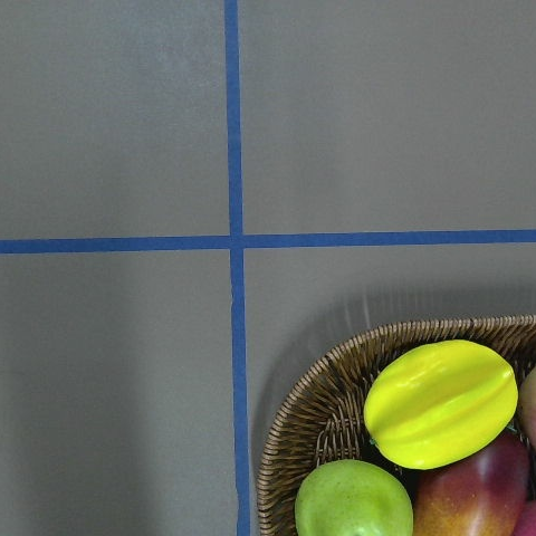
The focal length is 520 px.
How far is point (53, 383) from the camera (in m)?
0.368
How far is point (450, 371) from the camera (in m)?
0.338
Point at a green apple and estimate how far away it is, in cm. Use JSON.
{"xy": [348, 497], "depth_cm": 32.6}
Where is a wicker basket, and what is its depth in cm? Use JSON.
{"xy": [318, 429], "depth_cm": 37.2}
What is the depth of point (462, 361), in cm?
33.9
